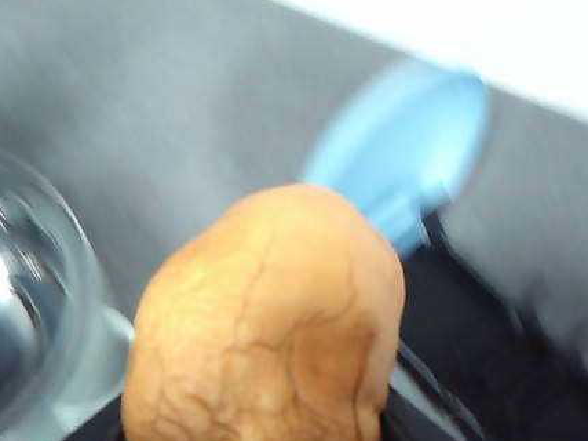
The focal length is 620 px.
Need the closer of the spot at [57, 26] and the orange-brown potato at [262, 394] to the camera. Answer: The orange-brown potato at [262, 394].
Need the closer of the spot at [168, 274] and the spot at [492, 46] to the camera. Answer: The spot at [168, 274].
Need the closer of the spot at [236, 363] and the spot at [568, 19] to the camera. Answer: The spot at [236, 363].
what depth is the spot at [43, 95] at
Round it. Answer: About 60 cm.
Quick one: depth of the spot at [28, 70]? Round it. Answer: About 61 cm.
